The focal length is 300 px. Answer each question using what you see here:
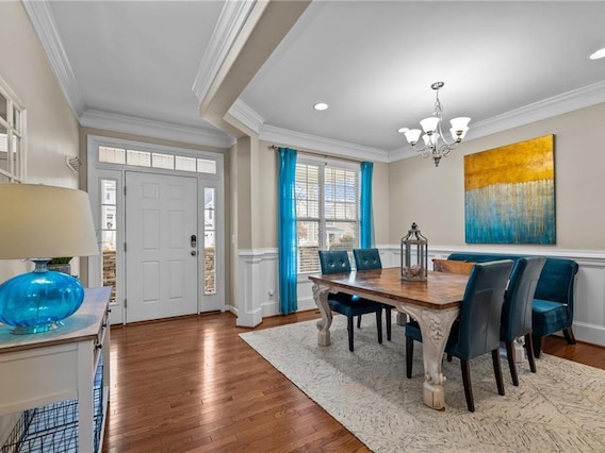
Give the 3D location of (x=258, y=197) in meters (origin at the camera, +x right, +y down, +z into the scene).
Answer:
(-0.60, -0.40, 4.02)

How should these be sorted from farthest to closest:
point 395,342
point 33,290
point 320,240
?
1. point 320,240
2. point 395,342
3. point 33,290

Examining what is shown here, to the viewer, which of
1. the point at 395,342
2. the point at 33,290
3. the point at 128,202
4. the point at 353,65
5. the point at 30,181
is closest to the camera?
the point at 33,290

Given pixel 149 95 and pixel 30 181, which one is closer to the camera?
pixel 30 181

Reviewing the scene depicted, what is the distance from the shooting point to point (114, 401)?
2100 millimetres

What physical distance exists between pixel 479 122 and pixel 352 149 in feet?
6.16

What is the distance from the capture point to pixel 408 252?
2.86 m

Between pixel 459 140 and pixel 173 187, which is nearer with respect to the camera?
pixel 459 140

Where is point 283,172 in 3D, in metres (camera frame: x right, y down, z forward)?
(-0.27, -0.79, 4.31)

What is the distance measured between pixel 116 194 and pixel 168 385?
2.63m

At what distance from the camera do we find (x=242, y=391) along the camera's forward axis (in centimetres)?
224

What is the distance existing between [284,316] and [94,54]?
3.60 metres

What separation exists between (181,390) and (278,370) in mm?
790

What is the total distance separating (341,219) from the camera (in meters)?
5.08

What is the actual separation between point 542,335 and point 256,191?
3418mm

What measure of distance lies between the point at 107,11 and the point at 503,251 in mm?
4704

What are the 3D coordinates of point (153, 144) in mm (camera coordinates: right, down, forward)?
(-2039, -1132, 4017)

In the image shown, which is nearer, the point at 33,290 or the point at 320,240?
the point at 33,290

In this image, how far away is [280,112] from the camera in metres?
3.67

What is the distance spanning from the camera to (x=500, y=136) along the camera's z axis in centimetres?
395

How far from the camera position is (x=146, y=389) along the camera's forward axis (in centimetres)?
226

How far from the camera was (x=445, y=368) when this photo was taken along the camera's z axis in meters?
2.59

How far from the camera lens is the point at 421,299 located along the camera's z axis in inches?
80.4
